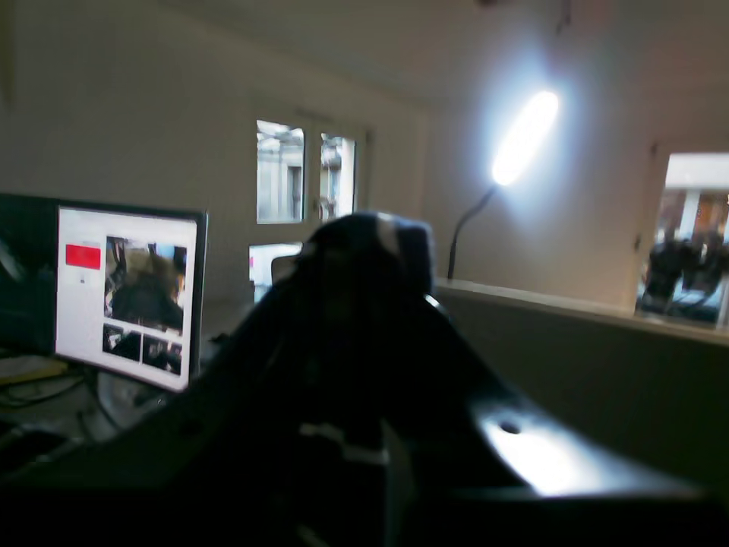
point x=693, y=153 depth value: 245.7cm
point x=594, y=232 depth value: 271.7cm
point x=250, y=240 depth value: 200.8cm
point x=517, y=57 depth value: 274.0cm
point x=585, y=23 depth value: 258.6cm
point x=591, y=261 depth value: 274.8cm
